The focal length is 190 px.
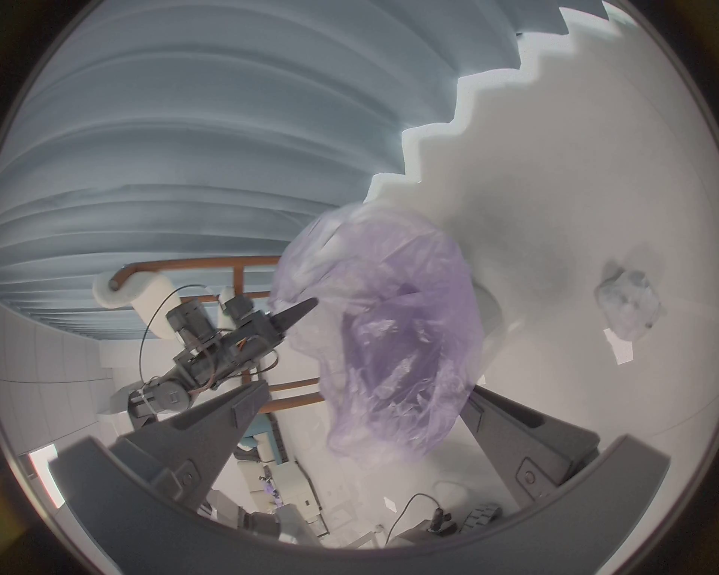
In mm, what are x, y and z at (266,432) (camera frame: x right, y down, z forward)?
(-1421, 2228, 2378)

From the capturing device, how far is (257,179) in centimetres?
38.8

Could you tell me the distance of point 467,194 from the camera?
34.4 cm

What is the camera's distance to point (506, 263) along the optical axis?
0.300 m

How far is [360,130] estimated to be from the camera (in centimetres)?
33.5

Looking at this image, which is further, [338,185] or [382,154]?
[338,185]

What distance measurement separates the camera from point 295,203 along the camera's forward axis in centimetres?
50.0

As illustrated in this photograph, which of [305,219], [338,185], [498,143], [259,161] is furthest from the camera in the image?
[305,219]

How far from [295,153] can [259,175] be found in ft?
0.327

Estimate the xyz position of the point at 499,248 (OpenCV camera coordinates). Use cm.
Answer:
(26.1, -7.4, 30.8)

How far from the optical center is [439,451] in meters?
0.411

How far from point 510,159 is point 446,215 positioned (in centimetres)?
17.6

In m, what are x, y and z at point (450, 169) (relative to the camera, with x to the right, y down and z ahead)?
(0.203, -0.262, 0.364)

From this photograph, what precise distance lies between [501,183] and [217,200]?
2.041ft

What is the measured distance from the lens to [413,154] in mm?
436

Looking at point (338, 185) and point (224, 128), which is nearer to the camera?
point (224, 128)

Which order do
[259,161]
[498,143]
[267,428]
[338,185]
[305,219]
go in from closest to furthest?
[498,143], [259,161], [338,185], [305,219], [267,428]

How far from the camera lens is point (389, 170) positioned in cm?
44.0

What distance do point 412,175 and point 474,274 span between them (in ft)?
0.971

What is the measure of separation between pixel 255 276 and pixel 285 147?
779mm

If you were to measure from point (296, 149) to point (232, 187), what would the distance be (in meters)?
0.176

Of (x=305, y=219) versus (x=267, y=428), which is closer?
(x=305, y=219)

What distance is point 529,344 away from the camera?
26.7 centimetres
